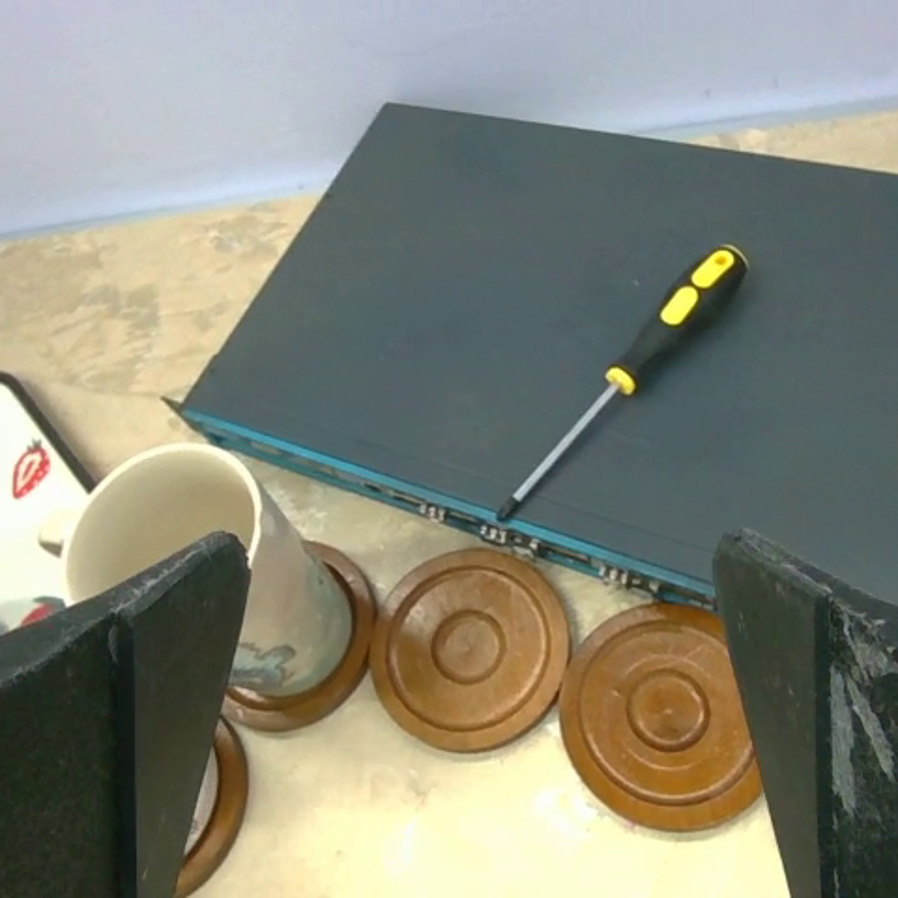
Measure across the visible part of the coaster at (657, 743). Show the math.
Actual size ≈ 10.6 cm
Edge pixels: (623, 613), (681, 830)
Size in pixels = √((681 - 623)² + (830 - 613)²) = 225 px
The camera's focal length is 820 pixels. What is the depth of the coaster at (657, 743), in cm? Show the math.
Distance from the camera = focal length · actual size / size in pixels = 820 · 10.6 / 225 = 38.6 cm
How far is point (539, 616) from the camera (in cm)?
43.5
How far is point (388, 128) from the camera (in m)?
0.60
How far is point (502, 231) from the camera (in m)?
0.53
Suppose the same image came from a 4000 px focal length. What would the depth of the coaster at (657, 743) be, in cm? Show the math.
Distance from the camera = focal length · actual size / size in pixels = 4000 · 10.6 / 225 = 188.4 cm
